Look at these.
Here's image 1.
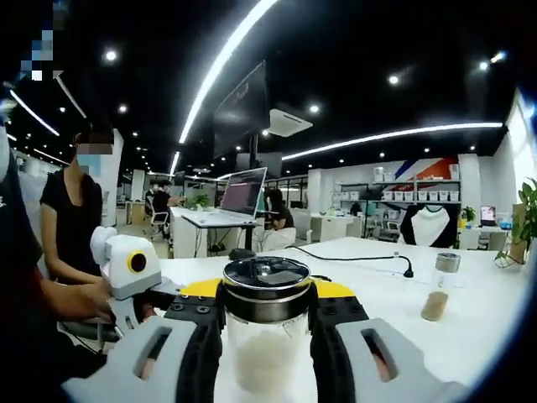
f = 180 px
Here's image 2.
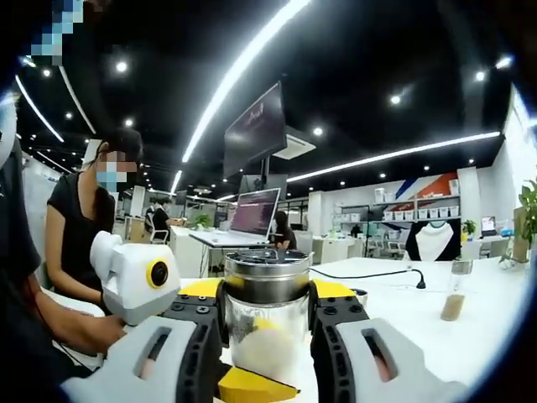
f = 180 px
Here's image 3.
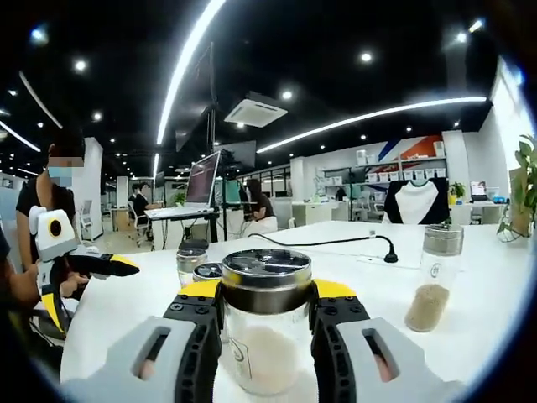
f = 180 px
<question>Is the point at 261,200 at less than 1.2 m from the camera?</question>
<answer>no</answer>
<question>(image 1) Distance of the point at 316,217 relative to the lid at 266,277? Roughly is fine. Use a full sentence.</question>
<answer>Measured in 3D, the distance from the lid at 266,277 to the point at 316,217 is 3.7 m.</answer>
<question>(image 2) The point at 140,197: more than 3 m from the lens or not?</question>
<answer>yes</answer>
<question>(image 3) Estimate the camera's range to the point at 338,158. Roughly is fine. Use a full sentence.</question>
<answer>The depth of the point at 338,158 is 5.2 m.</answer>
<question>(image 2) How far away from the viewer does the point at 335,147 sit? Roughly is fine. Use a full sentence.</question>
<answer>The z-distance from the camera to the point at 335,147 is 3.7 m.</answer>
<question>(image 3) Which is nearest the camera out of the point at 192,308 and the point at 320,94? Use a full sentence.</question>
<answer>Between the point at 192,308 and the point at 320,94, the one more in the foreground is the point at 192,308.</answer>
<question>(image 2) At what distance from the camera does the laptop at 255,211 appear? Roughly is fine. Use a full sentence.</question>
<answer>The photo places the laptop at 255,211 at a depth of 0.8 m.</answer>
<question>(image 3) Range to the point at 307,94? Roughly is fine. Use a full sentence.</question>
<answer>The point at 307,94 appears at a camera distance of 2.8 m.</answer>
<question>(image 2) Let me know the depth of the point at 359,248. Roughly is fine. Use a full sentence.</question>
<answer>The z-distance from the camera to the point at 359,248 is 3.6 m.</answer>
